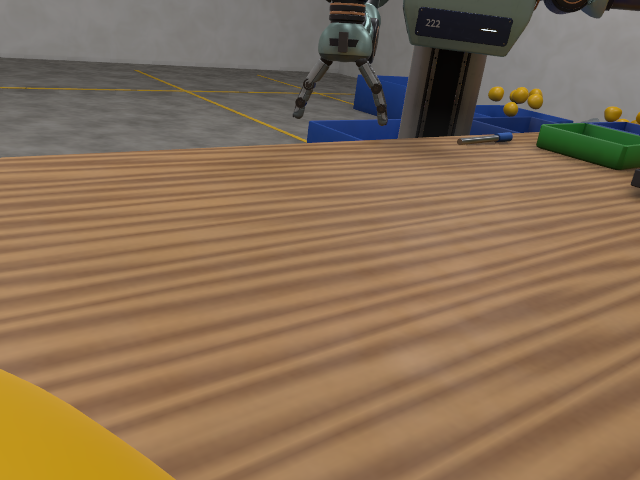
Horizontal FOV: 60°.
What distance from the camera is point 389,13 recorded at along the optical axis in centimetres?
875.9

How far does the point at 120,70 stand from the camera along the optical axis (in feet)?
22.853

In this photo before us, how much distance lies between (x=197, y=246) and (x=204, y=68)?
27.195 ft

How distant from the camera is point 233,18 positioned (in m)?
8.376

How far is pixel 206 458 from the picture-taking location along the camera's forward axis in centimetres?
25.5

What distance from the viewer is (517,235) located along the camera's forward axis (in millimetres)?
593

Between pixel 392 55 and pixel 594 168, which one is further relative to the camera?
pixel 392 55

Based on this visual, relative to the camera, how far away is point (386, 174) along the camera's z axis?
0.762 m

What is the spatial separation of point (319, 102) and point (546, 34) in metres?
2.918

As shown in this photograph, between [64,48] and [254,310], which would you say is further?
[64,48]

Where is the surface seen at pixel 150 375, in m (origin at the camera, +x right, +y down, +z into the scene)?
(-0.093, 0.074, 0.305)

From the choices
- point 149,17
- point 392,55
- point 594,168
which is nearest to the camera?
point 594,168

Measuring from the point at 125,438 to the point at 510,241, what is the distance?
433 millimetres

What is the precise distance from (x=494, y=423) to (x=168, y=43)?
27.760 feet

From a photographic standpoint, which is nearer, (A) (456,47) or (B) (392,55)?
(A) (456,47)

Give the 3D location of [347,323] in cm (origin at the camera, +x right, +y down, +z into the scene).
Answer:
(1.9, 5.7, 38.2)

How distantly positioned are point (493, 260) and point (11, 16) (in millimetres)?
7760

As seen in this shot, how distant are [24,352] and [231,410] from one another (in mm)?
124

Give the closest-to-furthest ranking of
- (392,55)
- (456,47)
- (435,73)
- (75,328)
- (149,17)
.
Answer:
1. (75,328)
2. (456,47)
3. (435,73)
4. (149,17)
5. (392,55)

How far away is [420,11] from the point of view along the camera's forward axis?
4.522 feet

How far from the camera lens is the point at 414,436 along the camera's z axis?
0.937 feet

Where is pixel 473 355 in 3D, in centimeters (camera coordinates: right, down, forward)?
(10.0, 7.5, 36.3)

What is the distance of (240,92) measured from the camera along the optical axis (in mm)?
6414
